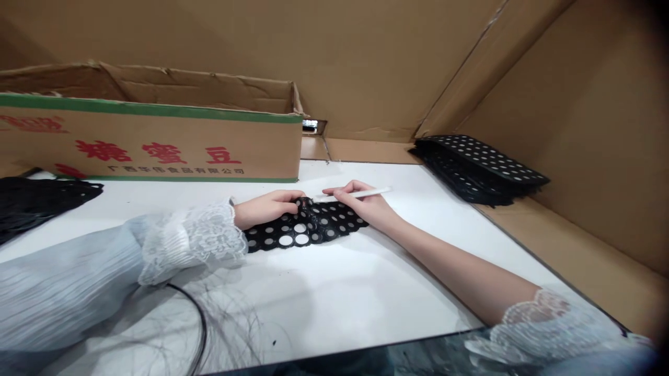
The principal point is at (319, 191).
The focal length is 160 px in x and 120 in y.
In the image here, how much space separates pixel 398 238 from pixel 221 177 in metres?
0.314

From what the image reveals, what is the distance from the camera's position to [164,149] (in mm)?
243

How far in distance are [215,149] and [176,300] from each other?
24.6 cm

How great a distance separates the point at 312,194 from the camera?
32.0 cm

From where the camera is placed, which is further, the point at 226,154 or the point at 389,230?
the point at 226,154

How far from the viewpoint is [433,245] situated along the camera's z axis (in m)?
0.202

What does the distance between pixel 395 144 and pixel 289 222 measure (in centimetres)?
51.0

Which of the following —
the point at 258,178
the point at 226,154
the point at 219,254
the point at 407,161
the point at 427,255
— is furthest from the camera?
the point at 407,161

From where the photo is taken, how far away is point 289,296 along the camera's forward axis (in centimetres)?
17.7

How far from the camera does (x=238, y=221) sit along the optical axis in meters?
0.192

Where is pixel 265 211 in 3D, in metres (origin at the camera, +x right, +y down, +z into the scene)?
(-0.066, 0.032, 0.200)

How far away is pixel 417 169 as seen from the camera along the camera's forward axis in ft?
1.443

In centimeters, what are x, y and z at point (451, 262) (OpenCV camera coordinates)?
(15.0, 10.8, 18.7)

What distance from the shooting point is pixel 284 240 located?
9.16 inches

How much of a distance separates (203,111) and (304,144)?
0.322 metres

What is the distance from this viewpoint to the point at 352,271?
20.5 centimetres

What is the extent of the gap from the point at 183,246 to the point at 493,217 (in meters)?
0.493

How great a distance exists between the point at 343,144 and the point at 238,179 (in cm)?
35.8

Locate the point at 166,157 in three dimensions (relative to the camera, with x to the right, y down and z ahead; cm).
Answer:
(-24.0, -7.0, 25.7)

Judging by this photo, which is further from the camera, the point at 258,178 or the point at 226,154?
the point at 258,178

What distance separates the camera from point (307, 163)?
0.419 metres

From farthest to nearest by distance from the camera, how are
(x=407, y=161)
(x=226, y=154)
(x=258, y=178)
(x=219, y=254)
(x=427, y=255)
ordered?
1. (x=407, y=161)
2. (x=258, y=178)
3. (x=226, y=154)
4. (x=427, y=255)
5. (x=219, y=254)

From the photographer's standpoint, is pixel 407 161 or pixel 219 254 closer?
pixel 219 254
